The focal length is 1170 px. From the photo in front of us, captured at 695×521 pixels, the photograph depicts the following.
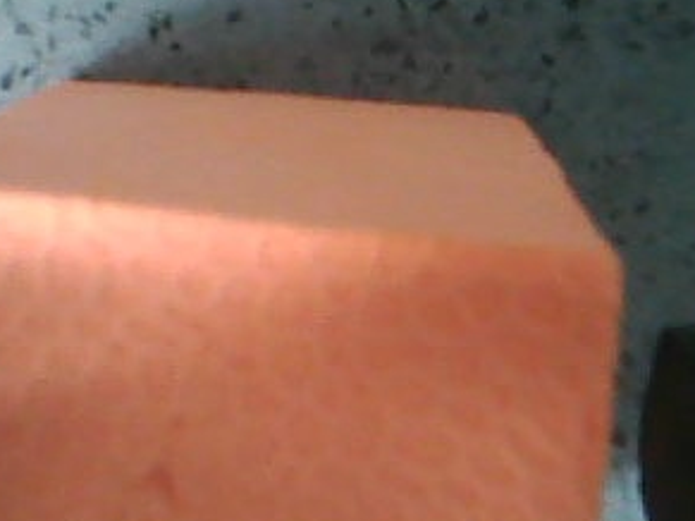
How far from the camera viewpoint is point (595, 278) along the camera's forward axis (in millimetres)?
94

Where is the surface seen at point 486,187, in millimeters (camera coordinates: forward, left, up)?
(110, -13, 7)

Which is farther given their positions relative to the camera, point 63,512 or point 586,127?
point 586,127

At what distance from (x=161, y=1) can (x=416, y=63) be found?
34mm

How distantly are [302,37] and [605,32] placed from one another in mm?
39

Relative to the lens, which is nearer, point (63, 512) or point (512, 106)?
point (63, 512)

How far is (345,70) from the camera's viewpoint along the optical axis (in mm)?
152

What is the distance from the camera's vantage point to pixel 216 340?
95 mm

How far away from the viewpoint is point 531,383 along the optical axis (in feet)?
0.313

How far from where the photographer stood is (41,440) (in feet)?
0.317

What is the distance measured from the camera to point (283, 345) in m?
0.095

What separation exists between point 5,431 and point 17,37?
0.071 m

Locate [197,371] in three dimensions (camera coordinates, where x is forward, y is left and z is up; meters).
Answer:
(0.095, 0.012, -0.009)

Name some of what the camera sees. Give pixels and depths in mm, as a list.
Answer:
- orange cube [242, 397]: 96 mm

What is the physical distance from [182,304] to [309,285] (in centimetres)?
1.0

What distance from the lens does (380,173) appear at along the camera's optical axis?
111 millimetres

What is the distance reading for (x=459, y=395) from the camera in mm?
96
